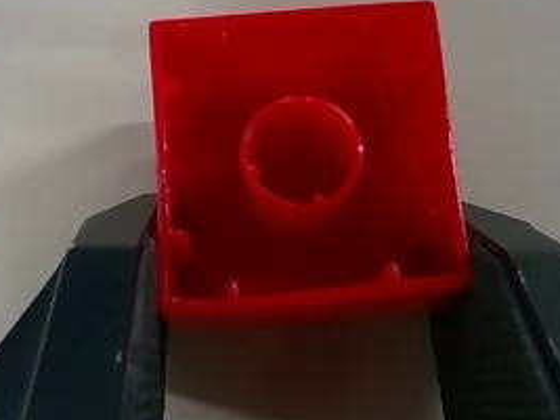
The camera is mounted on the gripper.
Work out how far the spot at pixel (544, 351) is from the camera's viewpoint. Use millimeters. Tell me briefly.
Somewhere near 71 millimeters.
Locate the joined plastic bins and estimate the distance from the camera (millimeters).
This photo doesn't show any joined plastic bins.
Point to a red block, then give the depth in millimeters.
(303, 160), 93 millimeters
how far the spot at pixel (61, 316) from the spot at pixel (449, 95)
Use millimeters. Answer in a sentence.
That's roughly 56 millimeters.
